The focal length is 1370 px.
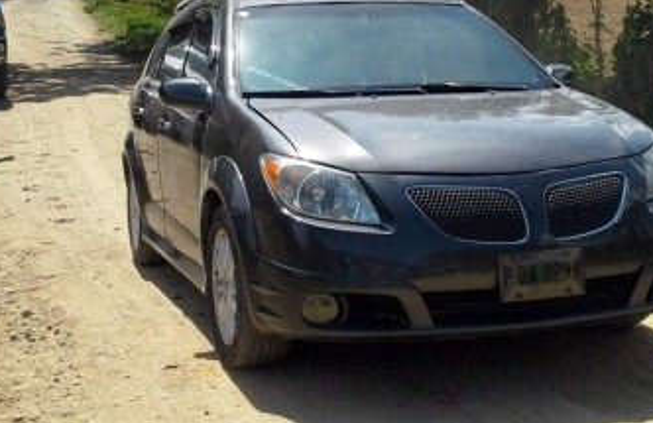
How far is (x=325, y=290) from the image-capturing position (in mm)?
5563

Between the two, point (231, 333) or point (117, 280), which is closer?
point (231, 333)

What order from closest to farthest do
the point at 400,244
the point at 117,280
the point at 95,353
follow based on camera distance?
the point at 400,244, the point at 95,353, the point at 117,280

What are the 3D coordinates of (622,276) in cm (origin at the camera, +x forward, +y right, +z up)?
(584, 126, -28)

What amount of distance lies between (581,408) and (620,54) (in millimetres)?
7769

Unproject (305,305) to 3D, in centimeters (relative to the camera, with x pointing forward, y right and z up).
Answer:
(563, -8, -39)

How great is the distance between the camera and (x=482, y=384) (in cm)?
598

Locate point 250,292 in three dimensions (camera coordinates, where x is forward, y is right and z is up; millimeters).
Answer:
(5853, -322, -343)

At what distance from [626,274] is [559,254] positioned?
411 millimetres

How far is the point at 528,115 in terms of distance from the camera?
621 cm

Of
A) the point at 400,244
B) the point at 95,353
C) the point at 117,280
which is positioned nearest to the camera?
the point at 400,244

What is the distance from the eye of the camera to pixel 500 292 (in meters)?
5.56

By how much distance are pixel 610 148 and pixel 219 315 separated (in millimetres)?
1946

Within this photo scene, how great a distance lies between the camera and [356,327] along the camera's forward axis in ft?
18.6

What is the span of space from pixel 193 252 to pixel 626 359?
217 centimetres

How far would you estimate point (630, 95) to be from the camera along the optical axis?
12.9m

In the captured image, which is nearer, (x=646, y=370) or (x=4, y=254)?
(x=646, y=370)

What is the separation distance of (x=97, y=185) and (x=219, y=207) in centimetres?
527

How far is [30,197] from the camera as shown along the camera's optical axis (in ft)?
35.6

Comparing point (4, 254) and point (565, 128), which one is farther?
point (4, 254)

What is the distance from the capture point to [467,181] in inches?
220

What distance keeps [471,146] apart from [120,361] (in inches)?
79.7

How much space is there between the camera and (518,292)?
5567 millimetres
